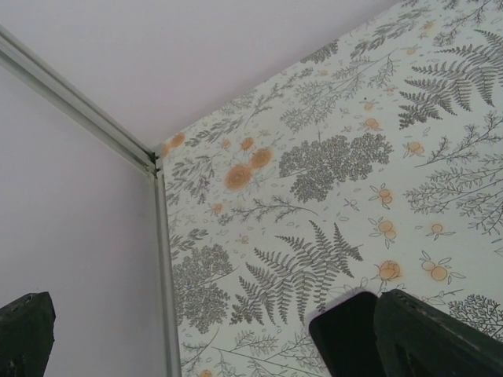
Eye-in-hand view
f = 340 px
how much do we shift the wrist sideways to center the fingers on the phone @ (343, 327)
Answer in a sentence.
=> The left-right offset of the phone @ (343, 327) with respect to the end effector is 11.9cm to the right.
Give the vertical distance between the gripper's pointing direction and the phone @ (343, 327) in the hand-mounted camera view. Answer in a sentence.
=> In the end effector frame, the vertical misalignment between the approach axis and the phone @ (343, 327) is 17.0cm down.
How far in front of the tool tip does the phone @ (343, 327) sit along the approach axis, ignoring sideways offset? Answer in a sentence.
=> To be level with the phone @ (343, 327), the gripper must still advance 15.2cm.
